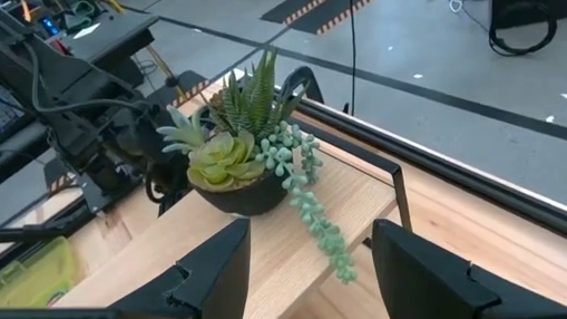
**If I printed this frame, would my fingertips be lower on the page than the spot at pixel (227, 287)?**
No.

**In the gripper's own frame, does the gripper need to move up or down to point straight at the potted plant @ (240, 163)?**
Down.

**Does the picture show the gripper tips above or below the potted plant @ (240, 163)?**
Below.

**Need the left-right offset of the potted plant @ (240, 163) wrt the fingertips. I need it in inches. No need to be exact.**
Left 2 inches.

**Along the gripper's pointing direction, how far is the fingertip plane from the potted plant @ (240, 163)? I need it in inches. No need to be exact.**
About 8 inches.

